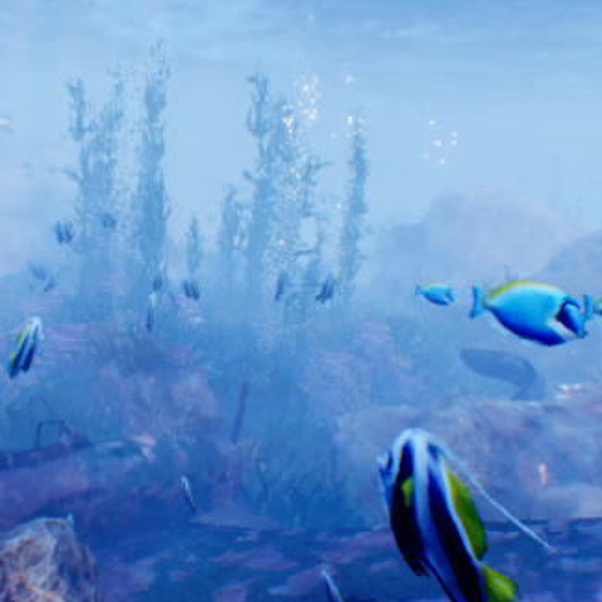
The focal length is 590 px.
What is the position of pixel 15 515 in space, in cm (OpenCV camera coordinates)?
(-337, 254, 650)

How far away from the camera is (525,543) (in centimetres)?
602

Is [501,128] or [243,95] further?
[501,128]

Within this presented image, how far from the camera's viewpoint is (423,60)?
3640 centimetres

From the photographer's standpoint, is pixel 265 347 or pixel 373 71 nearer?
pixel 265 347

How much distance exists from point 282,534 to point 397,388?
956cm

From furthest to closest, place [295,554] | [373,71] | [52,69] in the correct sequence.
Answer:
[52,69] > [373,71] > [295,554]

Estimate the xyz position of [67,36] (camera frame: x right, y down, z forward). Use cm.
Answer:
(-1420, -1602, 3367)

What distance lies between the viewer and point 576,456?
34.4 feet

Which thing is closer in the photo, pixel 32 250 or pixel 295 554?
pixel 295 554

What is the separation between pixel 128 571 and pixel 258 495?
11.8 ft

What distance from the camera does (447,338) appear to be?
764 inches

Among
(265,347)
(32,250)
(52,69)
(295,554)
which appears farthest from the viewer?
(52,69)

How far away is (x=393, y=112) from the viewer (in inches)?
2447

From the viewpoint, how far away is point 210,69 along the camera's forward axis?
42820 mm

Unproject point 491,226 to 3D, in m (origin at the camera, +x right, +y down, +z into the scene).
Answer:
(8.22, -3.35, 28.82)

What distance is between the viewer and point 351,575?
6062 millimetres

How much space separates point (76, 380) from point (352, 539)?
7939 millimetres

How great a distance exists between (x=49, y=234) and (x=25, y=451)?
92.7 ft

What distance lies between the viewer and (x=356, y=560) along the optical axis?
6448 mm

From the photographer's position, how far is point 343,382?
16.7 meters

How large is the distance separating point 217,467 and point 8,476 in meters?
3.82

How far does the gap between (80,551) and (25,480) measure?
6.84 feet
